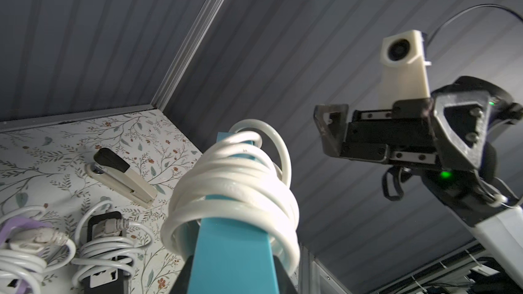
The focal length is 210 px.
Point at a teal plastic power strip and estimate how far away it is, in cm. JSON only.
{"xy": [234, 293], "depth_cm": 6.2}
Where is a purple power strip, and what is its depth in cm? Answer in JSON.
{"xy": [17, 222], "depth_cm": 25.9}
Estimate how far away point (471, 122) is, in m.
0.17
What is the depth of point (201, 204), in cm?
8.6
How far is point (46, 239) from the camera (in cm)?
24.8
